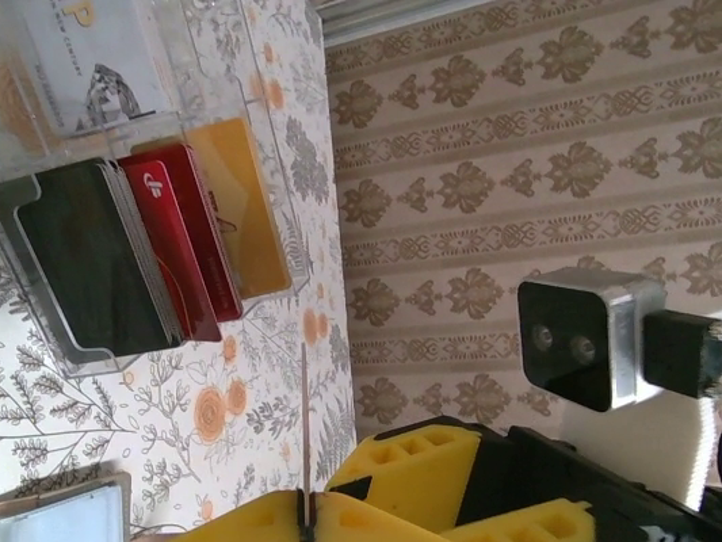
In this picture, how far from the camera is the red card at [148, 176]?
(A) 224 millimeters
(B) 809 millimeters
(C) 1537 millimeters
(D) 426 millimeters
A
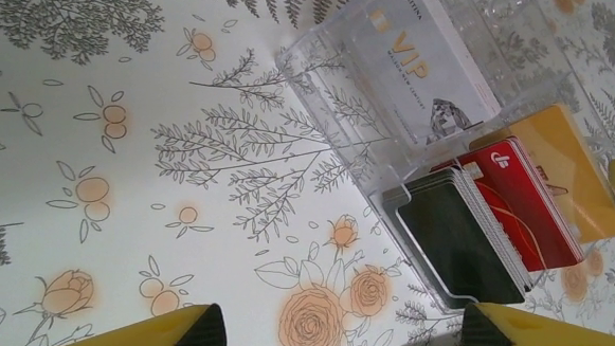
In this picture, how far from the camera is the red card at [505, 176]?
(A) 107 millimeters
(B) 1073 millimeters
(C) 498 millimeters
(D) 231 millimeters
D
